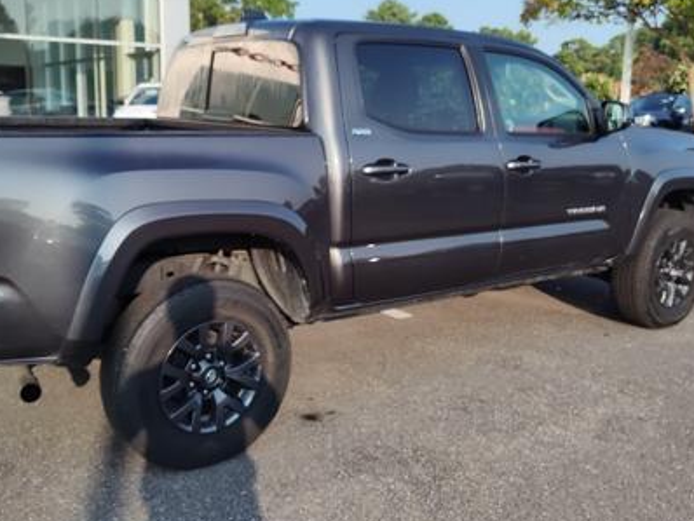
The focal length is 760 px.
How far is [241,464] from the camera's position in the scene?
3310mm

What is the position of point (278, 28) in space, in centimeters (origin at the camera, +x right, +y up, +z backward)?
(-34, 115, -373)

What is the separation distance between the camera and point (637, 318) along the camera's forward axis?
5.31m

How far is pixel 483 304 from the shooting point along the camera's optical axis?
594cm

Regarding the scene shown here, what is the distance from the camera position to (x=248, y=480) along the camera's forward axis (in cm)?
318

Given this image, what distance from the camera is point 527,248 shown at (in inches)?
173

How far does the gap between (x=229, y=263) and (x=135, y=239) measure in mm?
847

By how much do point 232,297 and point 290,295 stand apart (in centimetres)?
45

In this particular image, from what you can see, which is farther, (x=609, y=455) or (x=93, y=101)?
(x=93, y=101)

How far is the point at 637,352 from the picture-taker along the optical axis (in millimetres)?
4932

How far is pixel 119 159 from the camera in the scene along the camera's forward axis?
285 centimetres

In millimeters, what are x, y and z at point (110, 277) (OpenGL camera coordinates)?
(-902, -66, -2861)

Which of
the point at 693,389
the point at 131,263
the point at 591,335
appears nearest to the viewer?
the point at 131,263

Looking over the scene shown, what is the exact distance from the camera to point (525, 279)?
456 cm

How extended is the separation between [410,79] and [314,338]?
6.31 ft

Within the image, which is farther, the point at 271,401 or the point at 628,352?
the point at 628,352

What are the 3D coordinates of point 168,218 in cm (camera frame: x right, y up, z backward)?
(-70, 16, -295)

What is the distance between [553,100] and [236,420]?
8.97 ft

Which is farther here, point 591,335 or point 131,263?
point 591,335

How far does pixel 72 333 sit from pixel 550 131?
2975mm

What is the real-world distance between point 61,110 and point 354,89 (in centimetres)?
1509

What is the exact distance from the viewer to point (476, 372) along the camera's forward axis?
450cm

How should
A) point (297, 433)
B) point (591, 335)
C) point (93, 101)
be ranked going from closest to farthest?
1. point (297, 433)
2. point (591, 335)
3. point (93, 101)
